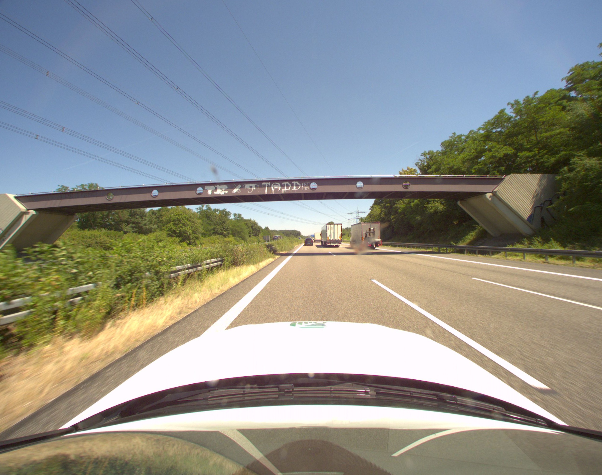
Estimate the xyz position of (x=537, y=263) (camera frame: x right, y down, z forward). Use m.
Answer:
(12.81, 1.48, 12.43)

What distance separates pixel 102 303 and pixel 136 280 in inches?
71.6

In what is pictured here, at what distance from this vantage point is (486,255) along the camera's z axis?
17.2 meters

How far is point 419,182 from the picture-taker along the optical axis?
63.4 ft

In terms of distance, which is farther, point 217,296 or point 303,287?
point 303,287

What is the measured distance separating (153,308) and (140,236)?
1.98 metres

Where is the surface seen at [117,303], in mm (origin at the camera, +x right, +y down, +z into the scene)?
(-3425, 1214, 4116)

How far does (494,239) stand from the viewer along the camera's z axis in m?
22.4

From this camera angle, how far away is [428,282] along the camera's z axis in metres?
7.51

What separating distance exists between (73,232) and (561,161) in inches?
2329

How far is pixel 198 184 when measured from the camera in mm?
19650

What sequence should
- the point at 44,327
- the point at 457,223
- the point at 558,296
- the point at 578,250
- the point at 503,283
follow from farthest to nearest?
the point at 457,223, the point at 578,250, the point at 503,283, the point at 558,296, the point at 44,327

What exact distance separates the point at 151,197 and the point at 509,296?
78.1 ft

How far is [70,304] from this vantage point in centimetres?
337

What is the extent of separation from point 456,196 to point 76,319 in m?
26.5

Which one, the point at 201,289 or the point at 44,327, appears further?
the point at 201,289

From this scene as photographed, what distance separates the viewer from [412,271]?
10189mm

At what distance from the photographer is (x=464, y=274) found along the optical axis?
9184 millimetres

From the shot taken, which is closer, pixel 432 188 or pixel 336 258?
pixel 336 258

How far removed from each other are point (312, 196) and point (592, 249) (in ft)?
60.7

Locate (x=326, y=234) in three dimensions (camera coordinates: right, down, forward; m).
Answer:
(3.39, -0.33, 36.19)

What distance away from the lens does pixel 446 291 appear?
6326 millimetres

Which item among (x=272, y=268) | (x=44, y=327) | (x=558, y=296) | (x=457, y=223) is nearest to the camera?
(x=44, y=327)
